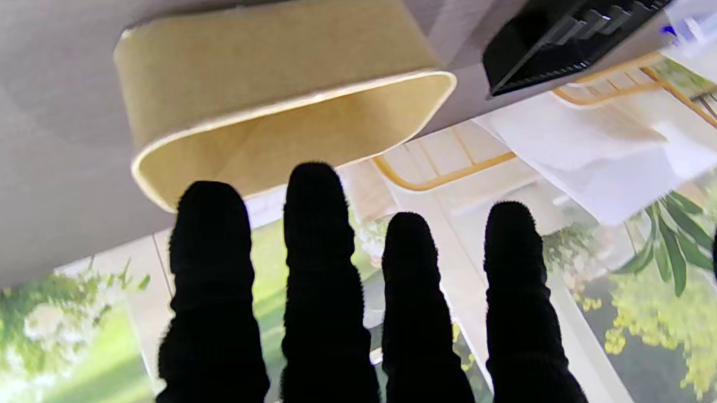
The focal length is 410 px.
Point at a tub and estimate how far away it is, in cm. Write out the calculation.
Pixel: (273, 85)
Edge pixels: (130, 122), (437, 61)
Apparent size = sqrt((437 - 130)^2 + (122 - 61)^2) = 313 px
Real size: about 14.2 cm
Depth = focal length * real size / apparent size = 410 * 14.2 / 313 = 18.6 cm
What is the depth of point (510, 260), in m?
0.13
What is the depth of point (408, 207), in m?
0.50
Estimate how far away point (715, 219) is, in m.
0.55
